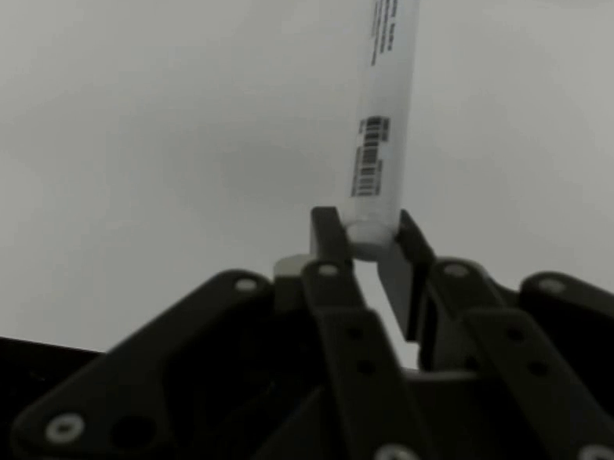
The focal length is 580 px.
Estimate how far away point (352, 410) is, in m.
0.078
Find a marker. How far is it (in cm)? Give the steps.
Location: (369, 208)
Endpoints: (364, 82), (411, 87)
Size in the image = √((411 − 364)² + (87 − 82)²) = 47 px
Actual size ≈ 1.4 cm
Depth = focal length × actual size / size in the image = 580 × 1.4 / 47 = 17.3 cm
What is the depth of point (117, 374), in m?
0.094
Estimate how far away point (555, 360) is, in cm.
9.1
